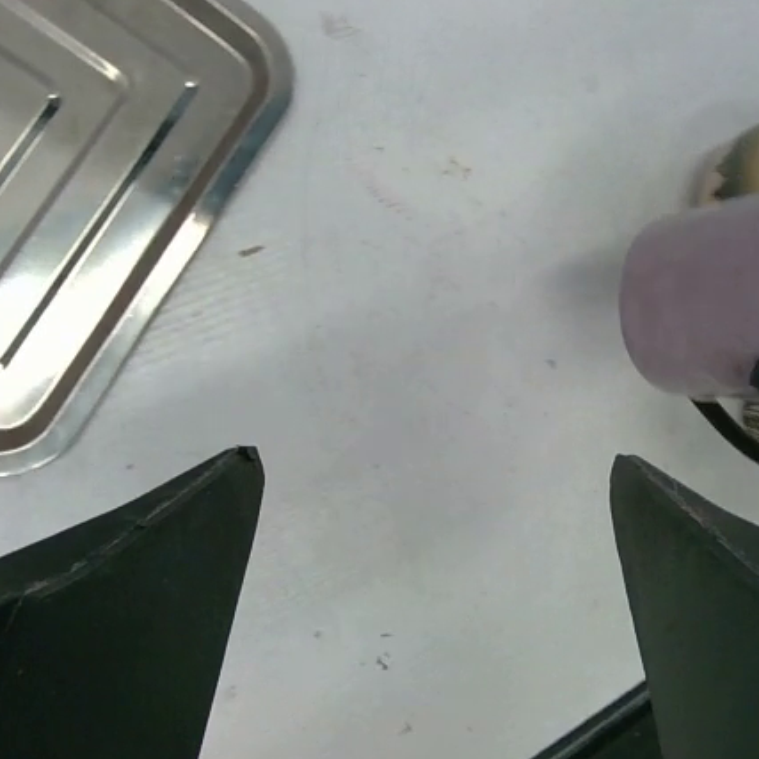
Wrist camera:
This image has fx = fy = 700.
Query: Which direction must the pink mug be moved, horizontally, to be centred in the photograph?
Result: Left.
Query: As seen in the picture, which way should the gripper move horizontally to close the gap between itself and the steel tray at (32, 183)?
Result: Left.
